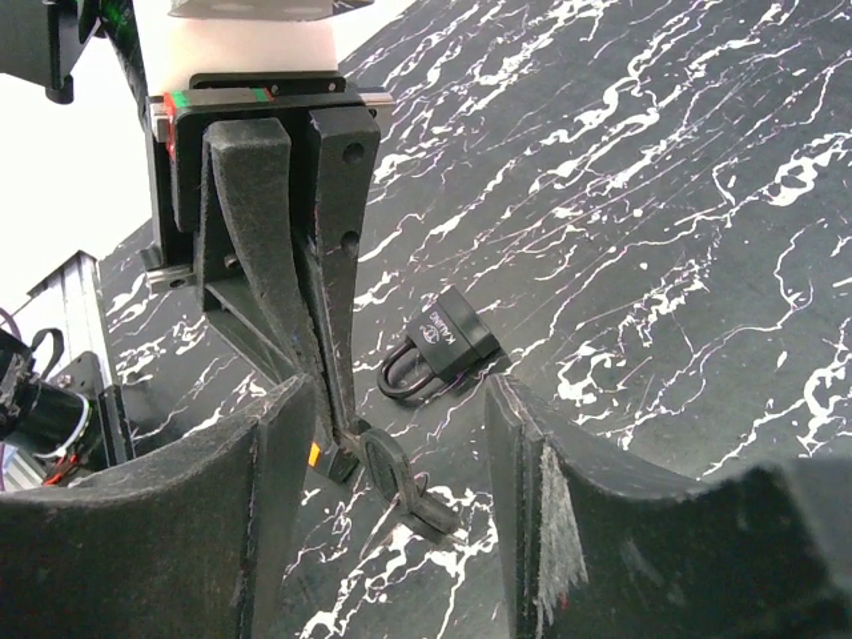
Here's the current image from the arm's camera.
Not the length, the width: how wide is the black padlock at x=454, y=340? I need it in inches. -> Roughly 2.1 inches.
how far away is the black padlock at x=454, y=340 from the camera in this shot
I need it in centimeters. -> Close to 35.7 centimeters.
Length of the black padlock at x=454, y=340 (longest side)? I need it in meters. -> I'd put the black padlock at x=454, y=340 at 0.087 meters.
